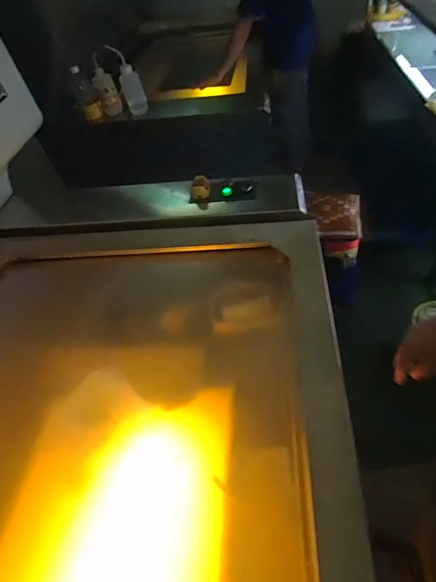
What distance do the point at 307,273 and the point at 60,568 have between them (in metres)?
0.767

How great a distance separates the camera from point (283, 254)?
809mm

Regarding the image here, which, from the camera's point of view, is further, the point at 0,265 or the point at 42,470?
the point at 0,265

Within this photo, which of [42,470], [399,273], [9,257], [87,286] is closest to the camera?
[42,470]

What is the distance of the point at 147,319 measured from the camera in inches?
43.21

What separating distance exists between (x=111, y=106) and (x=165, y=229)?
81.0 cm

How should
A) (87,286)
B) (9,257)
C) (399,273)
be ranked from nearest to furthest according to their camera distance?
(9,257) → (87,286) → (399,273)

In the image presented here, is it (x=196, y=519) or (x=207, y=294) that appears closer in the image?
(x=196, y=519)

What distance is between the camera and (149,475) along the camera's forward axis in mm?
885

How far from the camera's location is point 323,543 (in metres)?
0.602

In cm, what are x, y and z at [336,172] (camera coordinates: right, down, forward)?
(70.2, -70.7, 191.9)

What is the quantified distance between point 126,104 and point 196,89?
2.067 feet

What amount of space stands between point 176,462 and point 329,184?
1.708m

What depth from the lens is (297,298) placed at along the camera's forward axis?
76.8 centimetres

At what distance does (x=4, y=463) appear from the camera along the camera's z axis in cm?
97.3

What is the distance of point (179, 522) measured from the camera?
2.772 feet

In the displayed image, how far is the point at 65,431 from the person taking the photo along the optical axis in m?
0.868

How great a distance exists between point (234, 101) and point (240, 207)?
29.10 inches

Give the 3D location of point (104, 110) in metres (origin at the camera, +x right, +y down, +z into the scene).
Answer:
(-0.467, -0.748, 1.380)

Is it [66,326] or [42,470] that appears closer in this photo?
[42,470]

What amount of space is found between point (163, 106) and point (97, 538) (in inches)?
55.06

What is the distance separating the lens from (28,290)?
983 millimetres

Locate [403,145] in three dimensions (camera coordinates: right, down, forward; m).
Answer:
(0.885, -0.695, 1.504)
